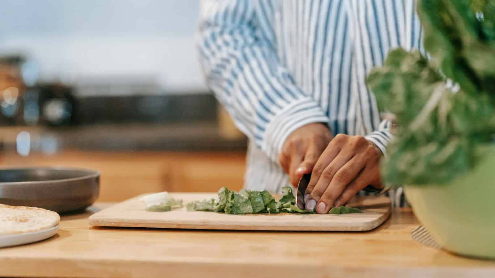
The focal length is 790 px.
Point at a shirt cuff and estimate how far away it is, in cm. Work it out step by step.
Pixel: (290, 124)
Endpoints: (262, 148), (316, 103)
Span in the image = √((316 - 262)² + (148 - 103)²) = 70 px
Physical span ≈ 11.3 cm
Depth = focal length · physical span / span in the image = 790 · 11.3 / 70 = 127.5 cm
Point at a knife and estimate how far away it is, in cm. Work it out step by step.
Pixel: (302, 190)
Endpoints: (299, 208), (306, 173)
Span in the image = √((306 - 299)² + (208 - 173)²) = 36 px
Physical span ≈ 4.6 cm
Depth = focal length · physical span / span in the image = 790 · 4.6 / 36 = 100.9 cm
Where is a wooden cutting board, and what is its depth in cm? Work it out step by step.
Pixel: (242, 222)
Endpoints: (89, 217), (386, 217)
Span in the image = 386 - 89 = 297 px
Physical span ≈ 36.1 cm
Depth = focal length · physical span / span in the image = 790 · 36.1 / 297 = 96.0 cm
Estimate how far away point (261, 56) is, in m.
1.357
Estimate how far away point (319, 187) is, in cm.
103.6
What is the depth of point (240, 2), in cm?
139.3
